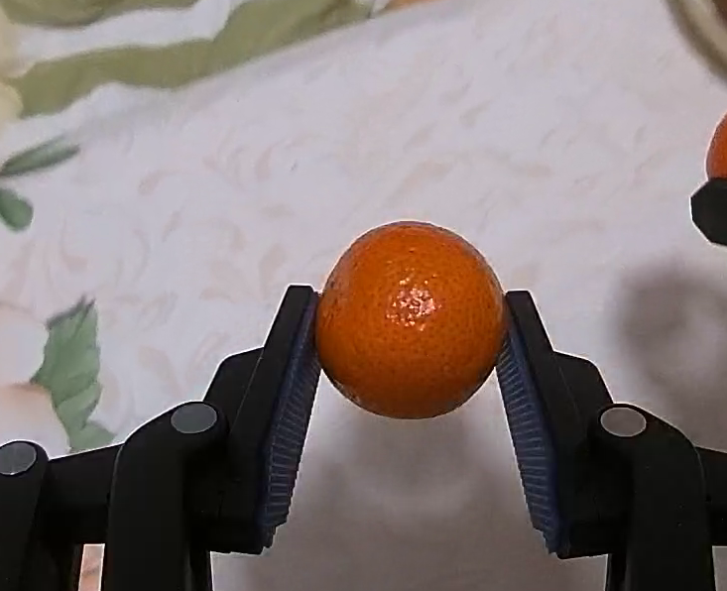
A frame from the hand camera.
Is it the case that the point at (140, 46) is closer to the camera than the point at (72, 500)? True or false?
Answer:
False
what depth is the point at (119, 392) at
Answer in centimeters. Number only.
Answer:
22.2
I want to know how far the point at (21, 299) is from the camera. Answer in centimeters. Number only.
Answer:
23.3
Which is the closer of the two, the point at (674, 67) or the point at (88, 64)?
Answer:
point at (674, 67)
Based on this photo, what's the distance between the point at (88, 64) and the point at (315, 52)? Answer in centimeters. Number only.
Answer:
32.6
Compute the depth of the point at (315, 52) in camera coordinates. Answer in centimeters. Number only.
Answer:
29.6
